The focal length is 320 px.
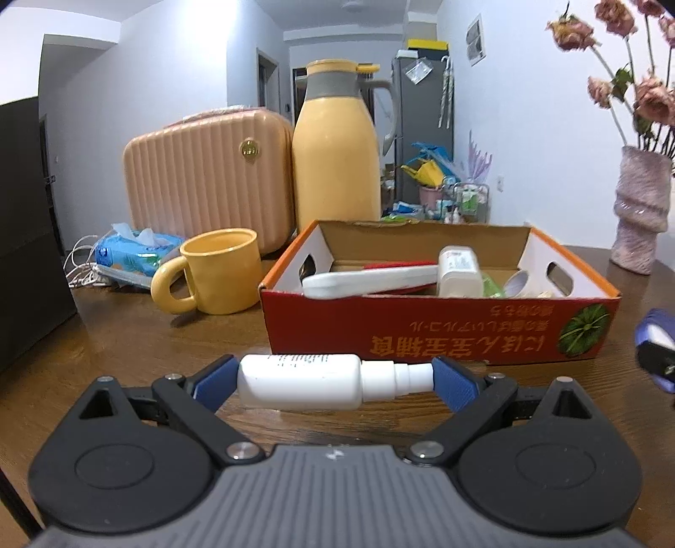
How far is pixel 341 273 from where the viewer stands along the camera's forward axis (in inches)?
8.39

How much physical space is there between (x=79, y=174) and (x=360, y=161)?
3932mm

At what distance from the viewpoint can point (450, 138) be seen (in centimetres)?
263.8

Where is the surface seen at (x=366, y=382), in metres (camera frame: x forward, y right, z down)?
(0.141, 0.014, 0.047)

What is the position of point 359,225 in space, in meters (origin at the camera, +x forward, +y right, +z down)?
(0.440, 0.032, -0.080)

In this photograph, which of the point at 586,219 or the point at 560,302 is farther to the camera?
the point at 586,219

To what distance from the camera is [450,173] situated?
225.1cm

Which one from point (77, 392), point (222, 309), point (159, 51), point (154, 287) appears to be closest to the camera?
point (77, 392)

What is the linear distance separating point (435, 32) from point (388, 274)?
384.6 cm

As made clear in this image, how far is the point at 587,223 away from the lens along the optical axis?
852 mm

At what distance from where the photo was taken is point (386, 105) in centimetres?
389.9

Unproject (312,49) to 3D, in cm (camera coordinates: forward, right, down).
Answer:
(373.2, -35.7, -343.9)

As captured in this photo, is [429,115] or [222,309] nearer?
[222,309]

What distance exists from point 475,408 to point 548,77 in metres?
1.515

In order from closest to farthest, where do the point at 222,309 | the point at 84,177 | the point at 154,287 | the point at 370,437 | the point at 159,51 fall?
1. the point at 370,437
2. the point at 154,287
3. the point at 222,309
4. the point at 159,51
5. the point at 84,177

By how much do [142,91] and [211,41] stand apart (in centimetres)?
86.1

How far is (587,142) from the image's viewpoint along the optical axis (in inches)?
30.57

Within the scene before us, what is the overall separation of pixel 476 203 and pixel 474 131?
0.712 m

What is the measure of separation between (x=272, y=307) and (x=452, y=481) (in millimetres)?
212

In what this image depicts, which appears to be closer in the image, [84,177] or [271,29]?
[84,177]

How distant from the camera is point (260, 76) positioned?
3.179m

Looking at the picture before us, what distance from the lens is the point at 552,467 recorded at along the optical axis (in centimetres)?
4.5

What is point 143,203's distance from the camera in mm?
469
